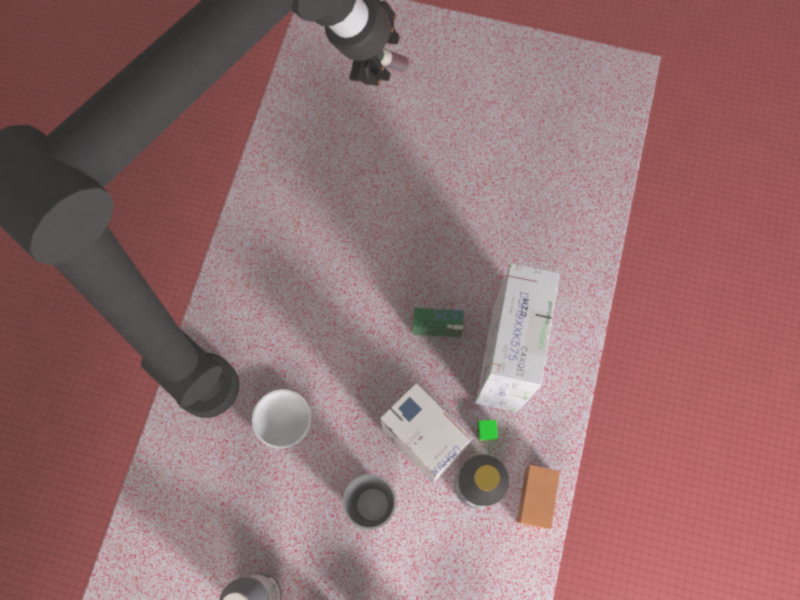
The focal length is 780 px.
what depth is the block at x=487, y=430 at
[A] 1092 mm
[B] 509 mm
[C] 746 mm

A

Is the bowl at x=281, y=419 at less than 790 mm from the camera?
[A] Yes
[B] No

B

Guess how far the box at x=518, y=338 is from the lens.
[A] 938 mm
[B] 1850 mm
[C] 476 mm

A

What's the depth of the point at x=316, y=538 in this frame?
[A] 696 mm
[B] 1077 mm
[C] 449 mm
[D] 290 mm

B

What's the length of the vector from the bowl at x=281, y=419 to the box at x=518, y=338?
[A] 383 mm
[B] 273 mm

A

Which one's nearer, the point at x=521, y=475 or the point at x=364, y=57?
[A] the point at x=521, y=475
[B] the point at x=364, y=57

B

